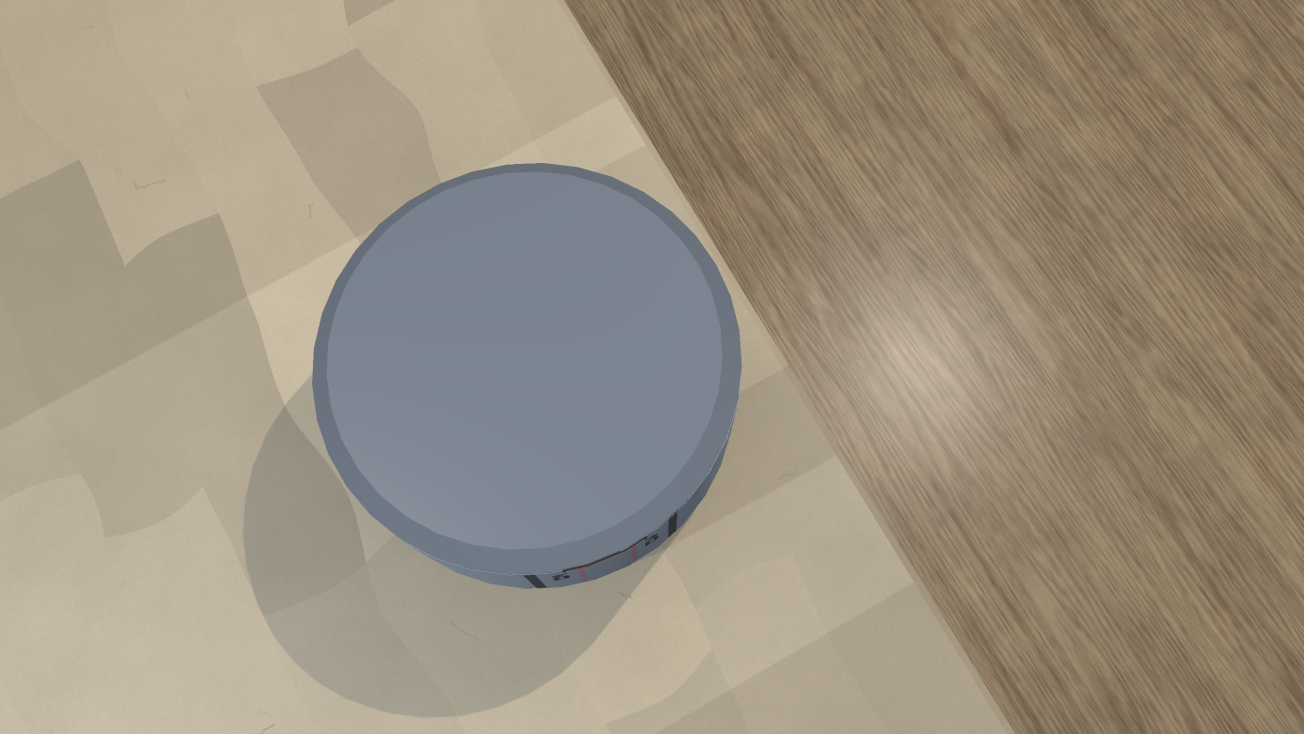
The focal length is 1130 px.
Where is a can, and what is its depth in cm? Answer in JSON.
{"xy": [529, 374], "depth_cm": 21.7}
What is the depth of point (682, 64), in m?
1.227
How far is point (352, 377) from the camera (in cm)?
21.8
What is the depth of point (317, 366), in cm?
22.1
